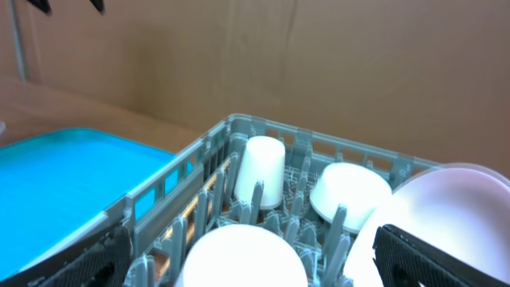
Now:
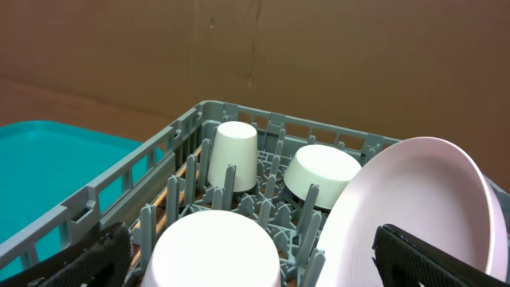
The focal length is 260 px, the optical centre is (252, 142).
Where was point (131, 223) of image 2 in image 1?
[161, 233]
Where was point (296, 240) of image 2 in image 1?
[320, 263]
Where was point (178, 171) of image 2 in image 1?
[205, 183]
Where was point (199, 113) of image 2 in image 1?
[228, 129]
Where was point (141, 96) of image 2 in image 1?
[173, 108]
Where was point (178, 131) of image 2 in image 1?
[208, 146]
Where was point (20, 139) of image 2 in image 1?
[65, 146]
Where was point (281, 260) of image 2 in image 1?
[308, 279]
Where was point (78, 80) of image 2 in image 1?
[116, 92]
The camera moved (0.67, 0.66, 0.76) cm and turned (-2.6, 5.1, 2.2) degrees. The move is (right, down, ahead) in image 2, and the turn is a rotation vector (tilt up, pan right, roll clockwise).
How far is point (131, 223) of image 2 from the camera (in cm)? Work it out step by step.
Same point in image 1: (161, 233)
Lens distortion: small
With the camera's turn undone = (161, 233) rotated by (2.6, -5.1, -2.2) degrees = (139, 227)
Shift in x = 139 − 131 = 8 px, too small to triangulate
Depth by eye ≈ 30.5 cm
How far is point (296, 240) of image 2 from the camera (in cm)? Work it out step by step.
Same point in image 1: (320, 263)
Lens distortion: small
With the camera's turn undone = (320, 263) rotated by (2.6, -5.1, -2.2) degrees = (299, 245)
Shift in y = 245 − 240 = 5 px, too small to triangulate
Depth by eye ≈ 32.5 cm
